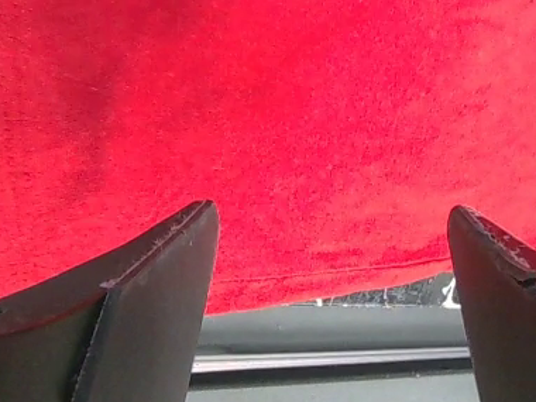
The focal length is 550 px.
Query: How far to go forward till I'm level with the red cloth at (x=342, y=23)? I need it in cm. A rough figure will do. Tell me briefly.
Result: Looks like 8 cm.
